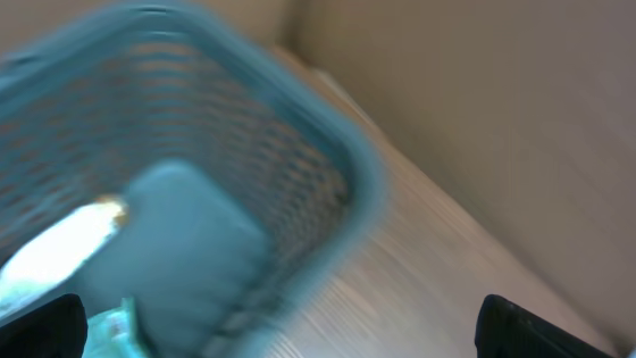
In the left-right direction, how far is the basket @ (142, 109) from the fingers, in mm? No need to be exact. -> left: 157
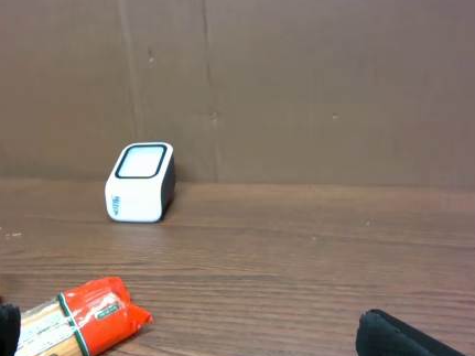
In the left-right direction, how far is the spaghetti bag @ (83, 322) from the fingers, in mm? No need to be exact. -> left: 95
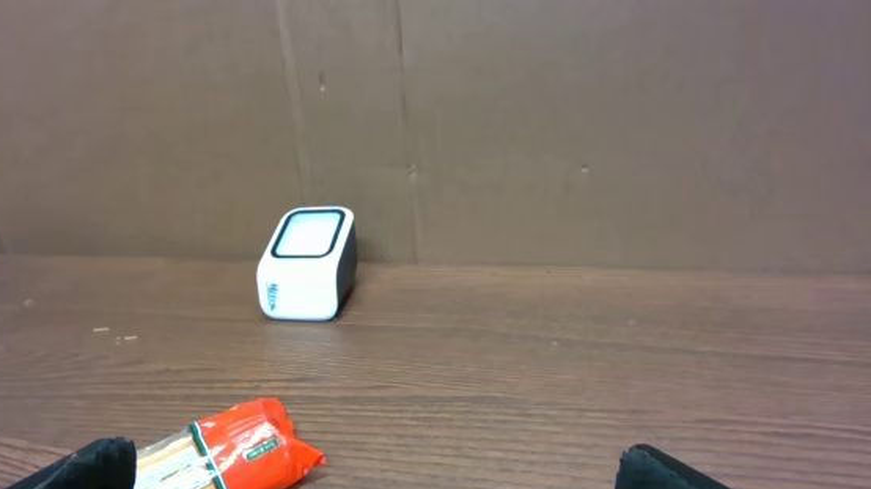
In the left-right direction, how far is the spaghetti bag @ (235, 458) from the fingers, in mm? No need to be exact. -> left: 90
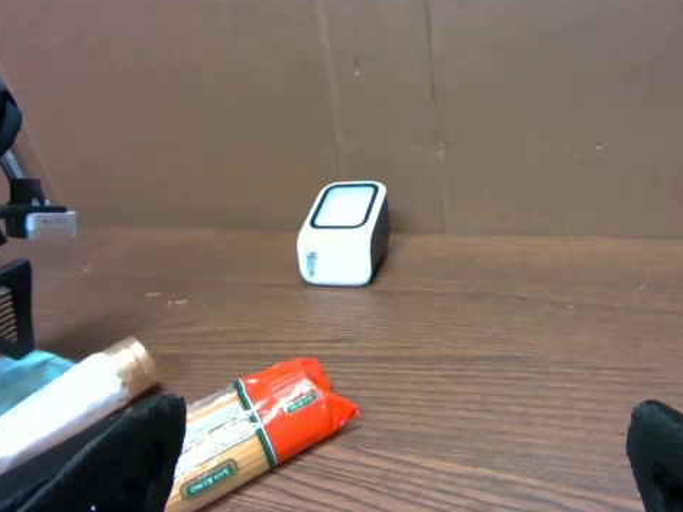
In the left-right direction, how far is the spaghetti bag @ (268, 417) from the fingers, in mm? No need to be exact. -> left: 95
